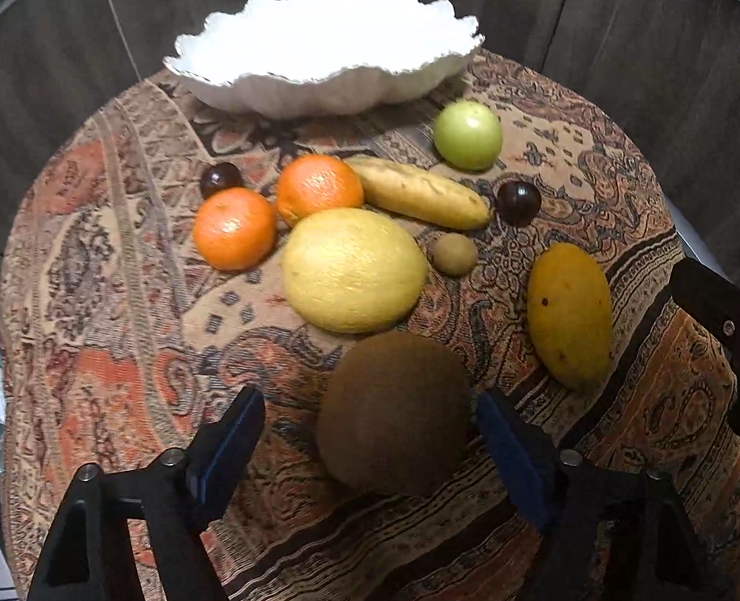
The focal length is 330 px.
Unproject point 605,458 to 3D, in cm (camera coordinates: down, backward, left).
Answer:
(8.5, -12.9, -12.8)

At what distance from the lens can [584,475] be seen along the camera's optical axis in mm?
60

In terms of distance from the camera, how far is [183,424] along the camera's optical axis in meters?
0.13

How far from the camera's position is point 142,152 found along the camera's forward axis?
0.22 metres

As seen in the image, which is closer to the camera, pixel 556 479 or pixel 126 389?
pixel 556 479

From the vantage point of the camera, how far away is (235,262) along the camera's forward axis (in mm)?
156

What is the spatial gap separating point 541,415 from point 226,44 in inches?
16.42

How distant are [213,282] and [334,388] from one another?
3.99 inches

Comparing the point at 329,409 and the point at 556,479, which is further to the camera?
the point at 329,409

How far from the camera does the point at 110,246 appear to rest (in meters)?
0.18

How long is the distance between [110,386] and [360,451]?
14.8 centimetres

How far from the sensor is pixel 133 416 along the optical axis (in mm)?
132

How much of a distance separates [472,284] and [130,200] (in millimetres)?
250

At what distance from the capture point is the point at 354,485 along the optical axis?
0.329 ft

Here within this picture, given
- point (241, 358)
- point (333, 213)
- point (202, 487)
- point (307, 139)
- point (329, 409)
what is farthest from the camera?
point (307, 139)

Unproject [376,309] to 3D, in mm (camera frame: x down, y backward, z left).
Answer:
(3, -125, -2)

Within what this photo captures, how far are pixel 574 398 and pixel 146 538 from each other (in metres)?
0.23

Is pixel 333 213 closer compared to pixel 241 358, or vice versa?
pixel 333 213

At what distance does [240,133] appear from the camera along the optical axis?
0.22 m

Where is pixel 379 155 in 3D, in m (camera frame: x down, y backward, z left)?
(-0.100, -0.212, -0.006)

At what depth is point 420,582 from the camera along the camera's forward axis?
10.6 cm

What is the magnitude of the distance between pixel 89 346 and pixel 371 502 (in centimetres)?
18.3

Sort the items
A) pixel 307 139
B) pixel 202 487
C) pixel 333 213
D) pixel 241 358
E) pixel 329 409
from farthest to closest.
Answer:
1. pixel 307 139
2. pixel 241 358
3. pixel 333 213
4. pixel 329 409
5. pixel 202 487
